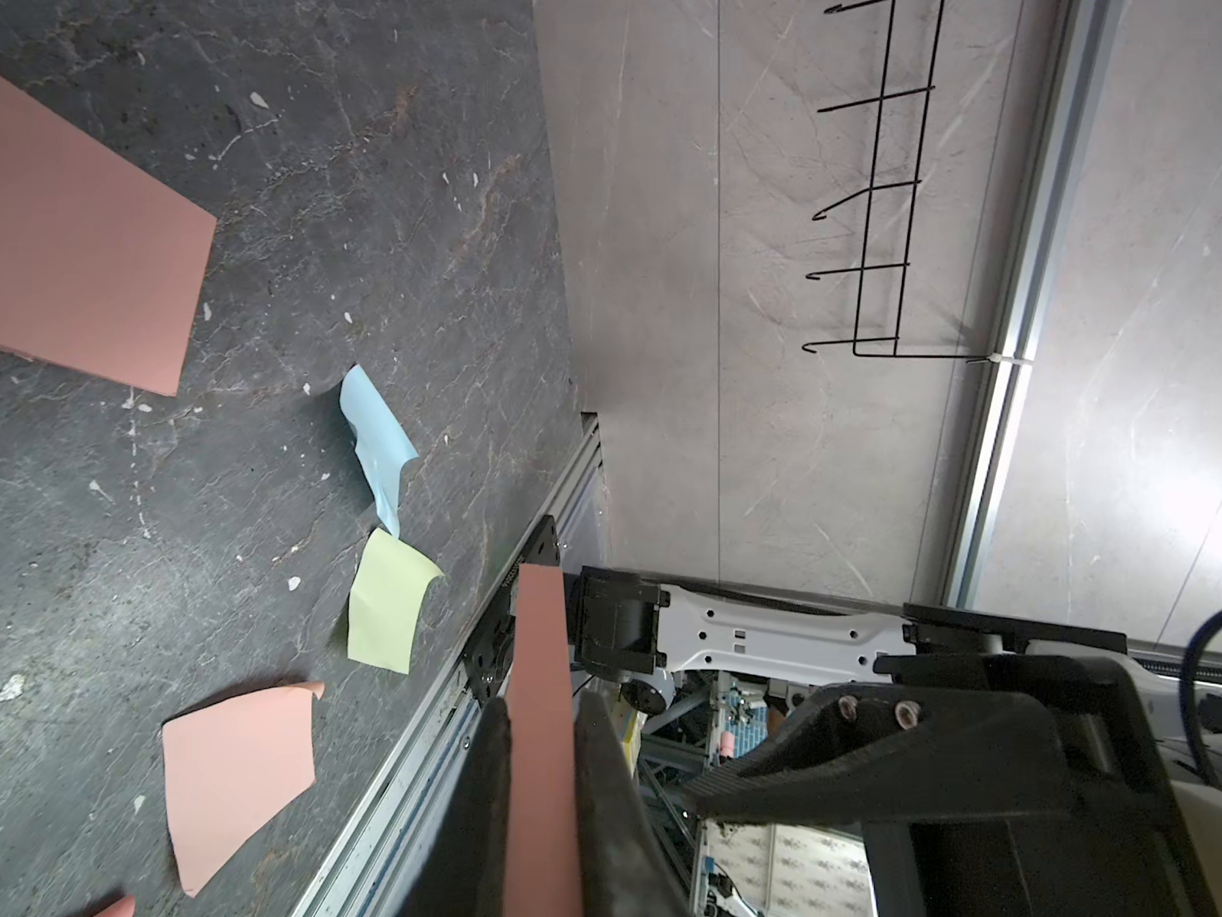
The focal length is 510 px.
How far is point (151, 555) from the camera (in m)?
0.208
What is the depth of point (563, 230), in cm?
67.0
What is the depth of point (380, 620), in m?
0.335
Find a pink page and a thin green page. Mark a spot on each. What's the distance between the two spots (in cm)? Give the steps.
Pink page: pixel (59, 260), depth ≈ 17.5 cm
Thin green page: pixel (396, 572), depth ≈ 34.7 cm
Difference across the image ≈ 15.5 cm
Depth difference = 34.7 - 17.5 = 17.2 cm
Distance = √(difference across the image² + depth difference²) = √(15.5² + 17.2²) = 23.2 cm
